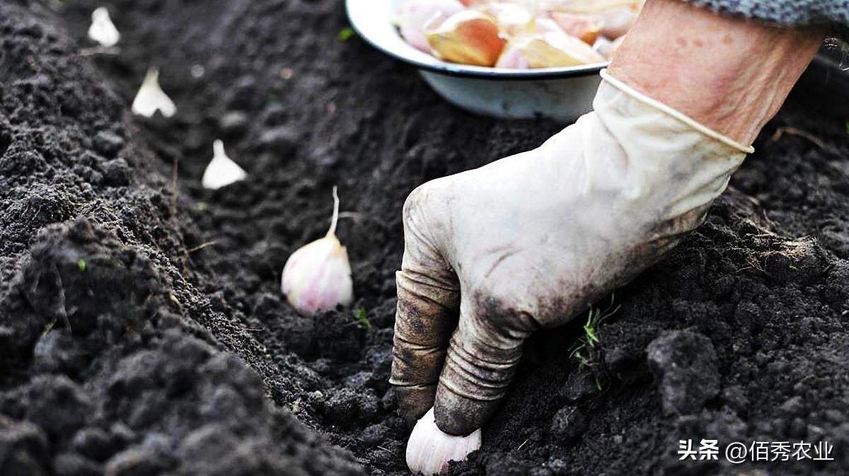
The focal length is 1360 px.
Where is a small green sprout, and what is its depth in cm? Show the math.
Position in the image: (591, 341)
Edge pixels: (595, 387), (610, 294)
Span in the image = √((610 − 595)² + (387 − 294)²) = 94 px
Actual span ≈ 3.4 cm
Distance = focal length × actual span / span in the image = 1360 × 3.4 / 94 = 49.2 cm
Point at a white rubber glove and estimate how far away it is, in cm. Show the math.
Position in the image: (540, 245)
Edge pixels: (390, 379), (691, 119)
Span in the image = √((691 − 390)² + (379 − 119)²) = 398 px
Actual span ≈ 13.7 cm
Distance = focal length × actual span / span in the image = 1360 × 13.7 / 398 = 46.8 cm
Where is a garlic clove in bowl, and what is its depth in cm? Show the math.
Position in the image: (467, 39)
Edge pixels: (424, 35), (504, 42)
Span in the image = √((504 − 424)² + (42 − 35)²) = 80 px
Actual span ≈ 3.6 cm
Distance = focal length × actual span / span in the image = 1360 × 3.6 / 80 = 61.2 cm
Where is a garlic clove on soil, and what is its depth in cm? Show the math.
Position in the image: (319, 271)
Edge pixels: (305, 314), (335, 187)
Span in the image = √((335 − 305)² + (314 − 187)²) = 130 px
Actual span ≈ 5.7 cm
Distance = focal length × actual span / span in the image = 1360 × 5.7 / 130 = 59.6 cm
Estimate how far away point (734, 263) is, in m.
0.504
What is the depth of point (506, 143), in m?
0.605
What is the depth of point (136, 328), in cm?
46.2
